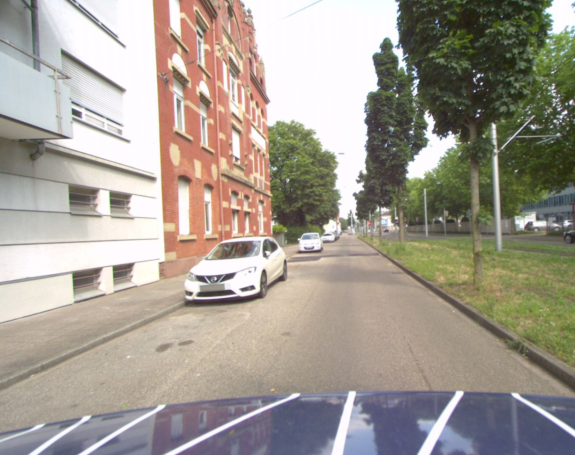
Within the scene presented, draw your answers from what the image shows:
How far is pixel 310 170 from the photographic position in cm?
4581

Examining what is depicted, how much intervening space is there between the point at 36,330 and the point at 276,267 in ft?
16.6

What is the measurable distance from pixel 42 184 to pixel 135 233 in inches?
122

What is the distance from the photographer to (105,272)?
9.59 meters

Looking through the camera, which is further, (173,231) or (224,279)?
(173,231)

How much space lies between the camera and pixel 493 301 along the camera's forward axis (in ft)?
17.6

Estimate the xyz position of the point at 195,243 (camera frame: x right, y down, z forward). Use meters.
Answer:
(-3.62, 0.69, 14.51)

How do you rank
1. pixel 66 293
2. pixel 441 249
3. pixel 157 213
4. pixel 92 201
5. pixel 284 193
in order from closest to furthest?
1. pixel 66 293
2. pixel 92 201
3. pixel 157 213
4. pixel 441 249
5. pixel 284 193

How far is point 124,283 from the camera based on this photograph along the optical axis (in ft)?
34.5

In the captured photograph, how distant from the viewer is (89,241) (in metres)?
9.18

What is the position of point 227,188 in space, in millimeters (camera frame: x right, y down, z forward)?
(-2881, -2041, 17735)

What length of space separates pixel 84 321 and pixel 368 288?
21.1ft

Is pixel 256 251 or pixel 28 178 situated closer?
pixel 28 178

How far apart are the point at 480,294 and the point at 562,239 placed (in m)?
25.2

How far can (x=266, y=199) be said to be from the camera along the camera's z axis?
25979 millimetres

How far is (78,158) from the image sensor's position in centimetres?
898

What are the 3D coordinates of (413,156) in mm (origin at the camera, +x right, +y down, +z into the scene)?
(6590, -3673, 15551)

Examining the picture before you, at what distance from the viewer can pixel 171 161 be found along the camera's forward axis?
12966 mm

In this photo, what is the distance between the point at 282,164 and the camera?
42.6 metres

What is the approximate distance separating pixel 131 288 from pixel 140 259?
919 mm

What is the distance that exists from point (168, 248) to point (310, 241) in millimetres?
12951

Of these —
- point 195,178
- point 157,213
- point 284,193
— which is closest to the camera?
point 157,213

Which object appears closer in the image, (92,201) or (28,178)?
(28,178)
